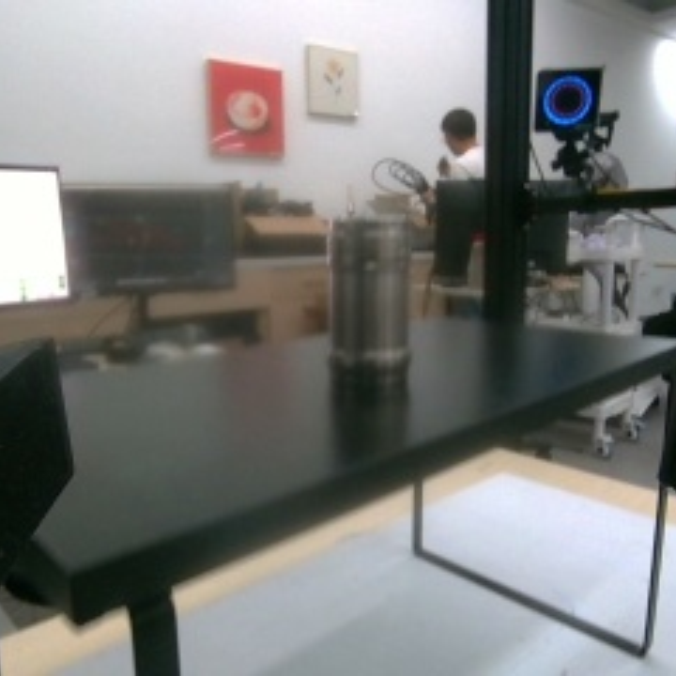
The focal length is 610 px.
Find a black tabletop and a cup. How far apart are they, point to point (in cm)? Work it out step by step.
Black tabletop: pixel (268, 437), depth ~ 22.5 cm
Cup: pixel (367, 297), depth ~ 28.4 cm
Gap in the image plane ~ 7.0 cm
Depth gap = 28.4 - 22.5 = 5.9 cm
Distance = sqrt(gap in the image plane**2 + depth gap**2) = sqrt(7.0**2 + 5.9**2) = 9.2 cm
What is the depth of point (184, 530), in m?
0.154
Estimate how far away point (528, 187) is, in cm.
147.5
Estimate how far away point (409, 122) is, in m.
3.976
